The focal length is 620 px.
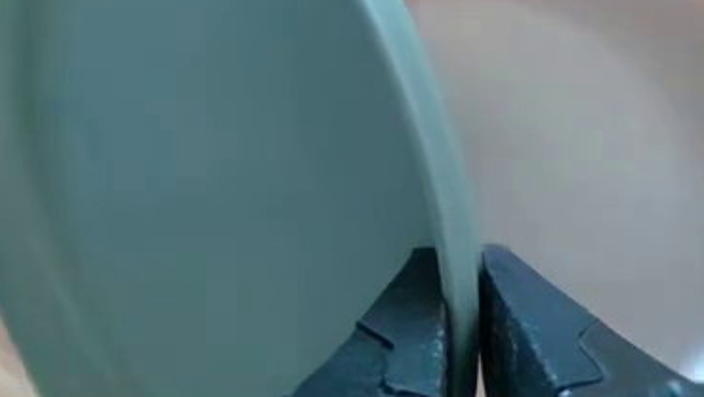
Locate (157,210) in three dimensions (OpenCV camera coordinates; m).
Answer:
(-0.049, 0.003, 0.163)

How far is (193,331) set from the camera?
0.530 ft

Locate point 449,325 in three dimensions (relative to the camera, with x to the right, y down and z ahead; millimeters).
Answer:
(12, 16, 77)

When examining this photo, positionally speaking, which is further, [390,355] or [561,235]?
[561,235]

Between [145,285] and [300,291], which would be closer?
[300,291]

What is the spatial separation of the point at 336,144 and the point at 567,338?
64 millimetres

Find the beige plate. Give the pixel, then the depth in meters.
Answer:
[640,151], 0.211 meters

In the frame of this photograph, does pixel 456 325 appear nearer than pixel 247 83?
Yes

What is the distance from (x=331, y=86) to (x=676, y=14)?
0.489 ft

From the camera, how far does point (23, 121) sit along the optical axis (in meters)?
0.185

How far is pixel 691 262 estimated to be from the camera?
0.653 feet

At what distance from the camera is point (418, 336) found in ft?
0.234

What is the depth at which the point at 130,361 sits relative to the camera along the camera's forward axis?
177 millimetres

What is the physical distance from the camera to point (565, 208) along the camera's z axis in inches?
8.31

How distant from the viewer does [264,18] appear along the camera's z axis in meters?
0.124

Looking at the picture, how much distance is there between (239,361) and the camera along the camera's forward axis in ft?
0.501

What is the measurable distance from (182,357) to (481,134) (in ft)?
0.411

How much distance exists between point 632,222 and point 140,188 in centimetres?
15.7
